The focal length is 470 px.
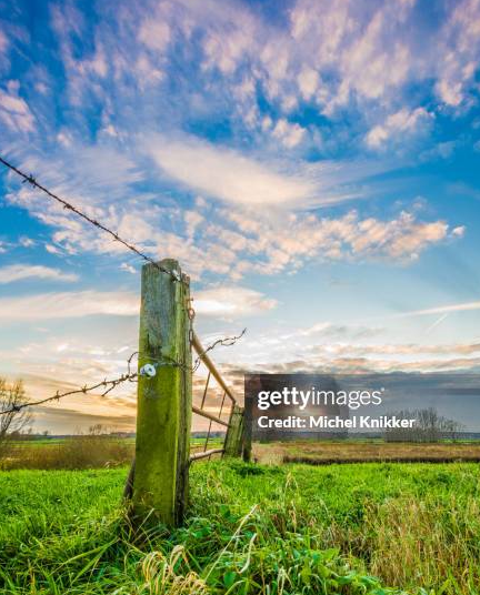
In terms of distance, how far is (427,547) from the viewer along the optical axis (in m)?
3.55

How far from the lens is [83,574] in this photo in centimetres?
279

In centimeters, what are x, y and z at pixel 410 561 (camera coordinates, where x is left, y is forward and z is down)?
(-117, 318, 181)

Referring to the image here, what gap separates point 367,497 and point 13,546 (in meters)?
3.68

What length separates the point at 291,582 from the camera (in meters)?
2.40

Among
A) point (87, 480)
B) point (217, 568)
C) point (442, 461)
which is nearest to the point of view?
point (217, 568)

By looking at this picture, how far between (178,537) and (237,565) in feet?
2.33

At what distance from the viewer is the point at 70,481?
23.8 ft

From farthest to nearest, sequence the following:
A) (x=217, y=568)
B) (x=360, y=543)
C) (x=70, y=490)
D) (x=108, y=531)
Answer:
(x=70, y=490), (x=360, y=543), (x=108, y=531), (x=217, y=568)

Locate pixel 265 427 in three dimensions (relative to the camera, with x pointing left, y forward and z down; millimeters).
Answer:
(-1487, 27706, 7778)

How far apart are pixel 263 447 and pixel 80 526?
45.3 feet

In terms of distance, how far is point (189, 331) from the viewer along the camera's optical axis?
369 centimetres

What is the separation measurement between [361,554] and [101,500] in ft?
8.35

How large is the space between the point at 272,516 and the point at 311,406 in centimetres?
1928

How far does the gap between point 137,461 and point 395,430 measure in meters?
30.5

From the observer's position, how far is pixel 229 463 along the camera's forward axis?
298 inches

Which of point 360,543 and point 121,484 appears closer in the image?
point 360,543

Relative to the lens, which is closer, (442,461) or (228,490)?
(228,490)

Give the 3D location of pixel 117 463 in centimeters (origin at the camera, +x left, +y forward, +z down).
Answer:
(314, 1204, 427)

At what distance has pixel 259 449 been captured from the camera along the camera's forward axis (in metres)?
15.0

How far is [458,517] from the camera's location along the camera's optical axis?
14.4 feet

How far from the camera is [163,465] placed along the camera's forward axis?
3.25 m

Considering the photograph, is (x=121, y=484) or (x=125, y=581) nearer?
(x=125, y=581)
